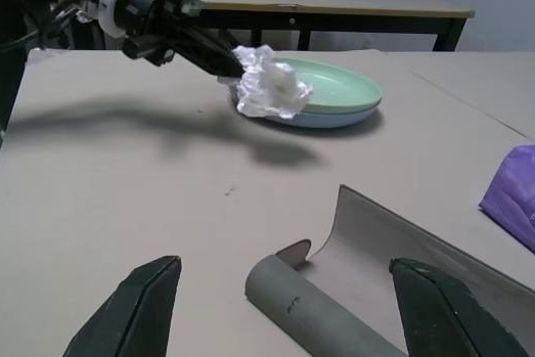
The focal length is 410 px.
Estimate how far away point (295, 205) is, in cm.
33.0
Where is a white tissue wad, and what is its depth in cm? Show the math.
Pixel: (270, 89)
Edge pixels: (239, 112), (283, 63)
Size in pixels = √((283 − 239)² + (112 − 63)²) = 66 px
Physical size ≈ 5.4 cm
Depth = focal length × physical size / size in pixels = 410 × 5.4 / 66 = 33.5 cm
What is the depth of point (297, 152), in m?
0.40
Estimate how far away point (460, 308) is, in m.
0.09
